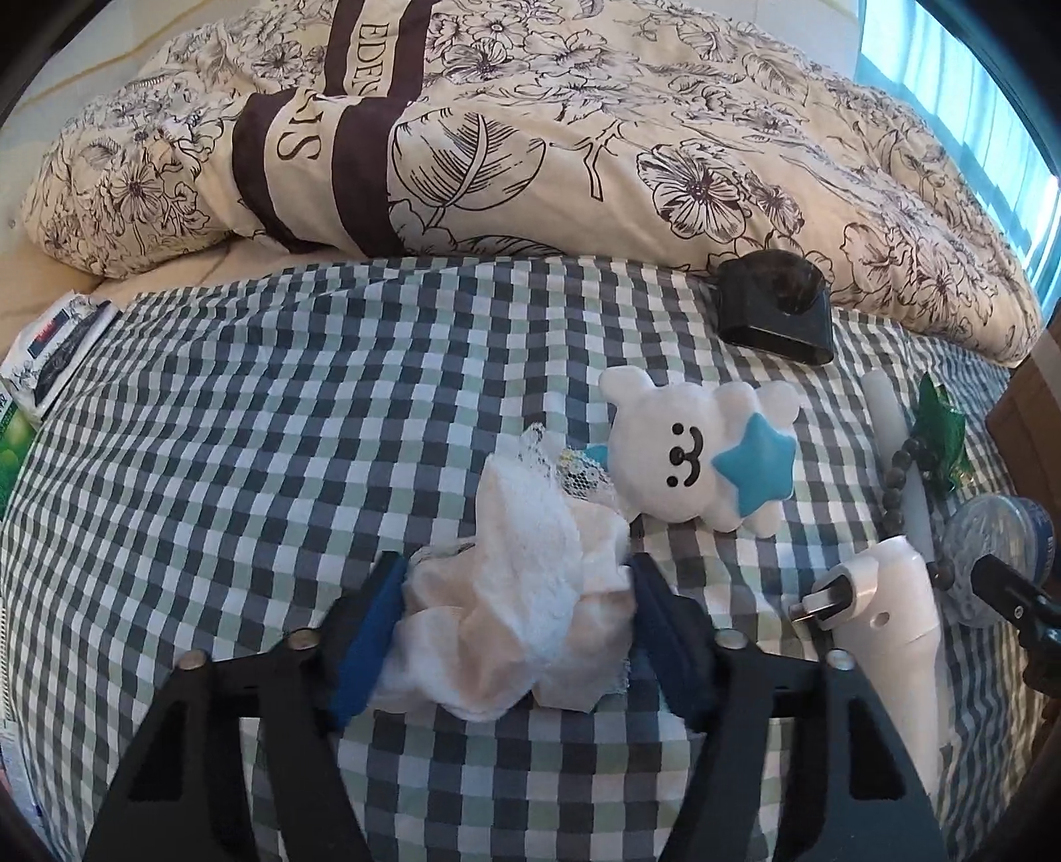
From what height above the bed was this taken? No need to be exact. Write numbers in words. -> one hundred twenty-five millimetres
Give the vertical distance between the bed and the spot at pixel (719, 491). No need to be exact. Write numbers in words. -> twenty-nine millimetres
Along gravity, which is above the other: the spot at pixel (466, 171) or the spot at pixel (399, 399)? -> the spot at pixel (466, 171)
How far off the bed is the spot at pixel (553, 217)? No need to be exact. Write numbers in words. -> thirty-five millimetres
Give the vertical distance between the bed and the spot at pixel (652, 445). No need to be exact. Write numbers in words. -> thirty-one millimetres
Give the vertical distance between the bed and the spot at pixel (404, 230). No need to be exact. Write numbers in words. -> twenty-four millimetres
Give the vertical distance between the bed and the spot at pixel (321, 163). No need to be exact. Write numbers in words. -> seventy-two millimetres
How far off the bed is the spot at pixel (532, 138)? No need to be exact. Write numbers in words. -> seventy-four millimetres
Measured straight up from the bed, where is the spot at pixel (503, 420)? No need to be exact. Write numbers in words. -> zero millimetres
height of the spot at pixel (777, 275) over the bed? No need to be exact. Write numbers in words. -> thirty-seven millimetres
